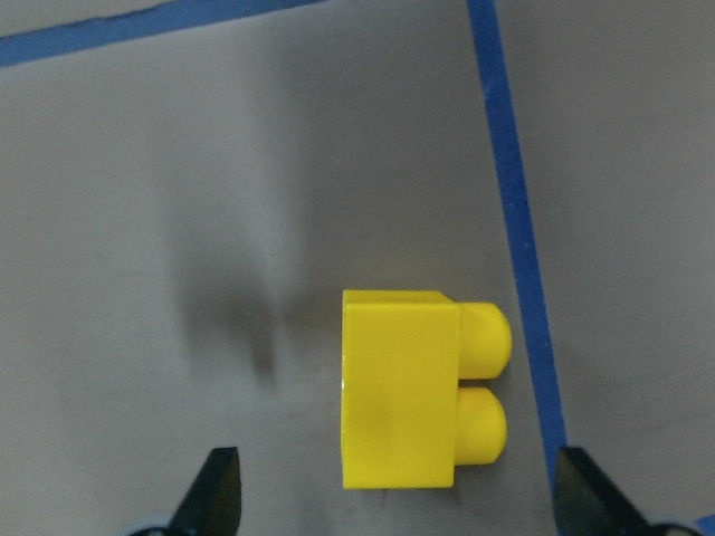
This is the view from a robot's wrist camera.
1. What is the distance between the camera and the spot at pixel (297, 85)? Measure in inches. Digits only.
7.3
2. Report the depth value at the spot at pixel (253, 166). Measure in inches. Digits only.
7.4
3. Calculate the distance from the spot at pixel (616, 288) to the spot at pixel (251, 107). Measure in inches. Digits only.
6.0
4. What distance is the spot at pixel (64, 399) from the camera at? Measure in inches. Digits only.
7.6
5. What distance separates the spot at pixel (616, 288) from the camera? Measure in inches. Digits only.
7.9
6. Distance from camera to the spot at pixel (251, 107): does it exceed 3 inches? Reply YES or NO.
YES
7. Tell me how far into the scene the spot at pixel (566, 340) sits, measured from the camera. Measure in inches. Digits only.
7.9
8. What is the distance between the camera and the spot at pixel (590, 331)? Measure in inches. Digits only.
7.9
